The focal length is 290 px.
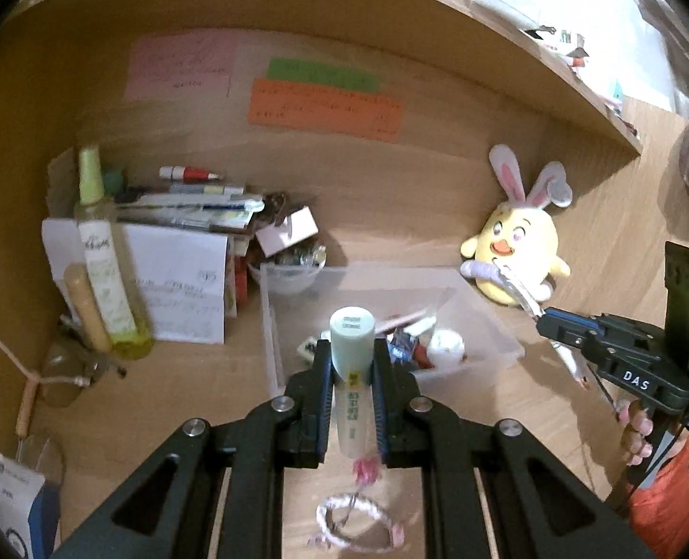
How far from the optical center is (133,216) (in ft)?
0.764

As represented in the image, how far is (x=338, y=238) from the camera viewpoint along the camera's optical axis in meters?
0.456

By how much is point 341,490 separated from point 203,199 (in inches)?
12.10

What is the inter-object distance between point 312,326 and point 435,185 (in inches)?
11.73

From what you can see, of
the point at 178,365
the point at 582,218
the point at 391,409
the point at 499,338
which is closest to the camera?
the point at 391,409

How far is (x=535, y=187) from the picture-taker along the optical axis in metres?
0.428

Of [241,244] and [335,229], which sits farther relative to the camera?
[335,229]

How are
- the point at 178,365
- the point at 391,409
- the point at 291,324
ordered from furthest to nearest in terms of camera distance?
1. the point at 291,324
2. the point at 178,365
3. the point at 391,409

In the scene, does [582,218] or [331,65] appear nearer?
[331,65]

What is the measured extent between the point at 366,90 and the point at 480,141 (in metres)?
0.219

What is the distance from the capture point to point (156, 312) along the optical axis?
0.888ft

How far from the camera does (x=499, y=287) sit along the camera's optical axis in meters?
0.427

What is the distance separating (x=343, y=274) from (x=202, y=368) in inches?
7.52

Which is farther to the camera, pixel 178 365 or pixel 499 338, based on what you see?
pixel 499 338

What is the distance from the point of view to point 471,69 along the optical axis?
28.6 cm

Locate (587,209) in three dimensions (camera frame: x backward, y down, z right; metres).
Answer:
(-0.366, -0.122, 0.422)

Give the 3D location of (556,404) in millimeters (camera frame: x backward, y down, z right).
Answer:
(-291, 172, 287)

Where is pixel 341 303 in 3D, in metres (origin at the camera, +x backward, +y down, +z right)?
(-0.368, 0.031, -0.004)

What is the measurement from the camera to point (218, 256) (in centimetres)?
24.8

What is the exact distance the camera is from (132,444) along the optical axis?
177mm

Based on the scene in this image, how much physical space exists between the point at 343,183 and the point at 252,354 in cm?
26.3

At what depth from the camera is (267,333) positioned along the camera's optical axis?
0.229 meters

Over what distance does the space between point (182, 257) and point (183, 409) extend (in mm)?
144
